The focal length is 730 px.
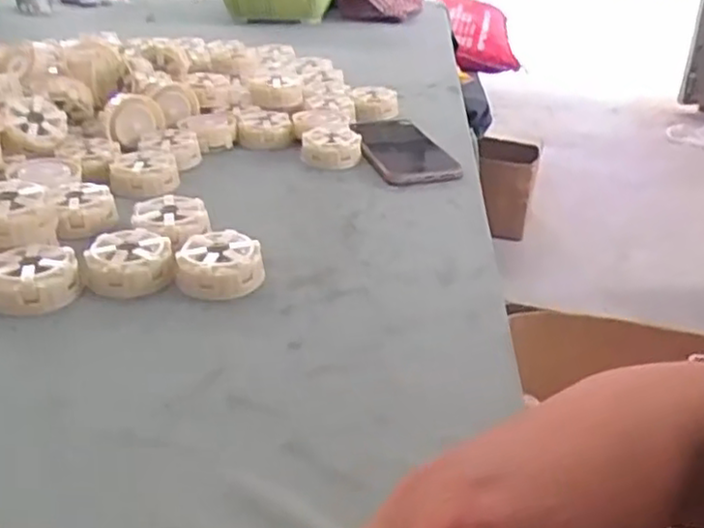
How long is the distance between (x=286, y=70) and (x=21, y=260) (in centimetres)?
55.1

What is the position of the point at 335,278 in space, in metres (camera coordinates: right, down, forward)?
(-0.013, 0.011, 0.538)

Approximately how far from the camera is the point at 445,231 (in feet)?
1.996

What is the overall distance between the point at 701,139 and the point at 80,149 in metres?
2.339

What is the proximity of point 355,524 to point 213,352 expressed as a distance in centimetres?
16.0

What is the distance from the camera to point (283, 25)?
3.937 feet

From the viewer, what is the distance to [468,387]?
0.418m

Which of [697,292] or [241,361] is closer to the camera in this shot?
[241,361]

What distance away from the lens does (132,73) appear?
733mm

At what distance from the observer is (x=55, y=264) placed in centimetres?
48.1

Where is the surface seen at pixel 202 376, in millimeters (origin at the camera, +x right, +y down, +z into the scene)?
(-88, 67, 430)

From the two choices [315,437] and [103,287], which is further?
[103,287]

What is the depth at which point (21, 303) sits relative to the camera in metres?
0.475

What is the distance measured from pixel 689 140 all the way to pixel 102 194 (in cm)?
235.4

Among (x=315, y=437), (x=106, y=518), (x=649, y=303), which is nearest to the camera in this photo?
(x=106, y=518)

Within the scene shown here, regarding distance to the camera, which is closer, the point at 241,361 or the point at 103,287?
the point at 241,361

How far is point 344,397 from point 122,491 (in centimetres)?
13.0

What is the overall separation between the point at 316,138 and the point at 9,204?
0.999 ft

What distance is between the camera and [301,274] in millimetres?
542

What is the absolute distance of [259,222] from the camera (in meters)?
0.600

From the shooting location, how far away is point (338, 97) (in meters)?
0.836

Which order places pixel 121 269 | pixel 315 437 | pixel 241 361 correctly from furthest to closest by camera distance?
1. pixel 121 269
2. pixel 241 361
3. pixel 315 437

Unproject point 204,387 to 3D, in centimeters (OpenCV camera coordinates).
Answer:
(-8.6, 7.2, 42.3)
